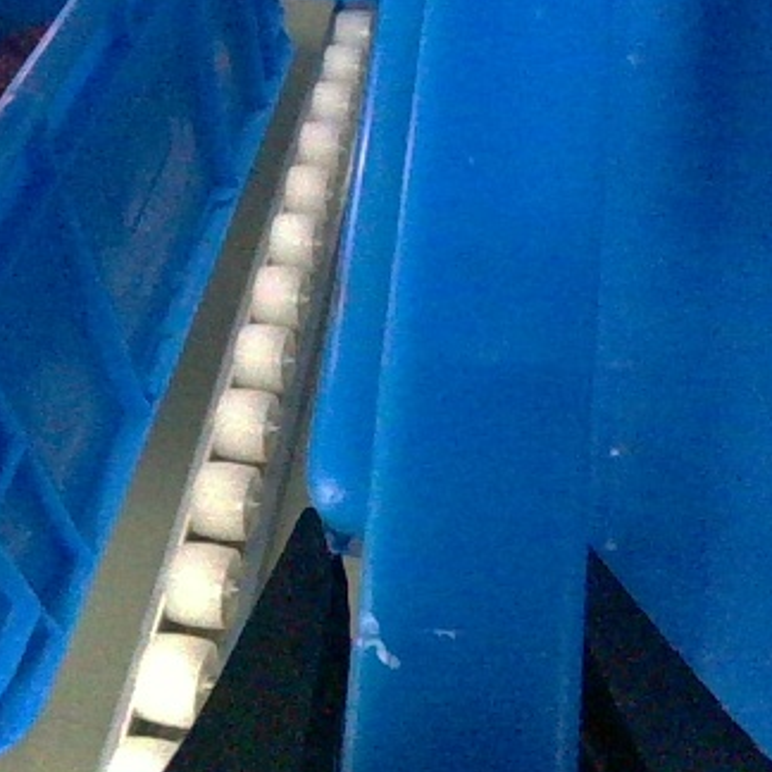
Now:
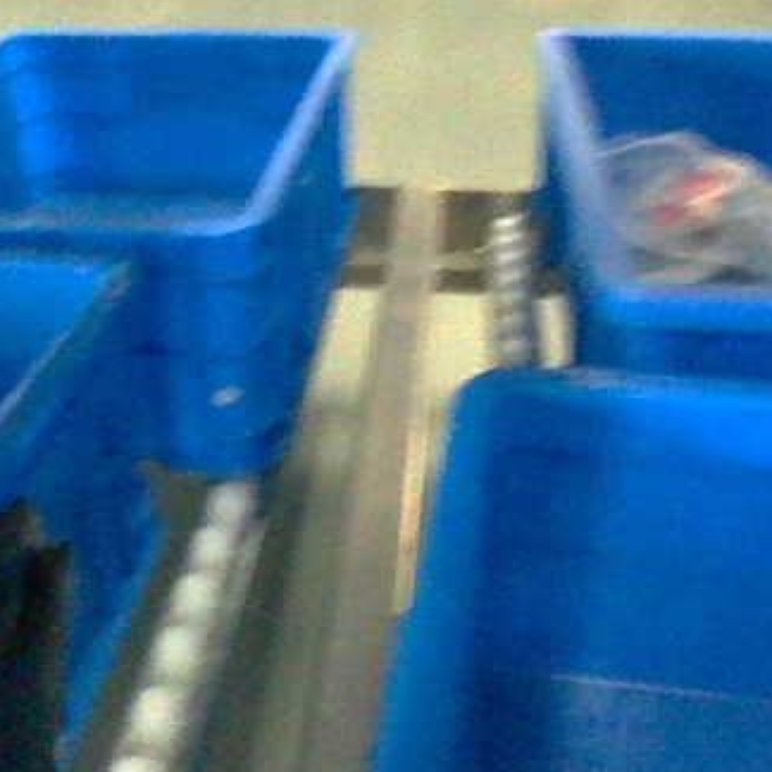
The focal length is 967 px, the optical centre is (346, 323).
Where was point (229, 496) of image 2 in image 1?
[356, 18]
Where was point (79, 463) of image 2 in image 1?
out of view
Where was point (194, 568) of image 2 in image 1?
[322, 78]
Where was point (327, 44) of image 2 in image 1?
out of view
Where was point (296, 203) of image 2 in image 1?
out of view
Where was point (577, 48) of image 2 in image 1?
out of view
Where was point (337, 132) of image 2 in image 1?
out of view
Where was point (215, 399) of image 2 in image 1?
out of view
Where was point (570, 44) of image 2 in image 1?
out of view
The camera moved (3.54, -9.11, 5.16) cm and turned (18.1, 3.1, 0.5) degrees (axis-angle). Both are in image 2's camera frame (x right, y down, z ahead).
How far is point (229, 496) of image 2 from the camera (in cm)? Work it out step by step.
Same point in image 1: (356, 18)
Lens distortion: small
With the camera's turn undone = (356, 18) rotated by (-18.1, -3.1, -0.5) degrees = (303, 333)
Parallax in y = 333 − 496 = -163 px
Pixels from centre = 333 − 323 = 10 px
Depth = (focal length × move down − pixels from centre × move ahead) ÷ parallax = (967 × (-9.11) − 10 × 5.16) ÷ (-163) = (-8809.37 − 51.6) ÷ (-163) = -8860.97 ÷ (-163) = 54.4 cm
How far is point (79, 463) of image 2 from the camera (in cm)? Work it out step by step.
Same point in image 1: out of view, so can't triangulate
Depth ≈ 41.5 cm
